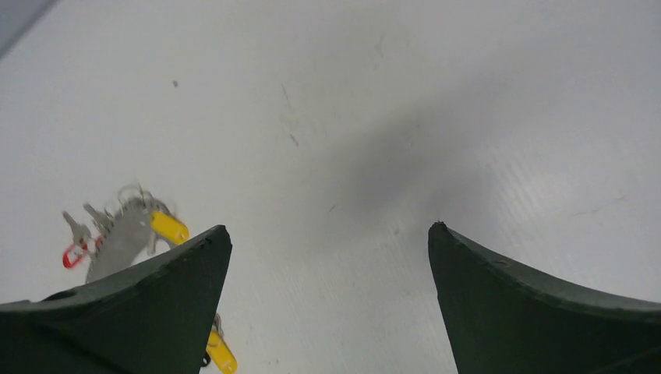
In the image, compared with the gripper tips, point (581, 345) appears lower.
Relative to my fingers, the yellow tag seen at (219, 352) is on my left.
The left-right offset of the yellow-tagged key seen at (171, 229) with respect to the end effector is 16.3 cm to the left.
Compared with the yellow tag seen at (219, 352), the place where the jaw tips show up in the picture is higher.
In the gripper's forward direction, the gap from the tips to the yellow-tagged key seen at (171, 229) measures 10.6 cm.
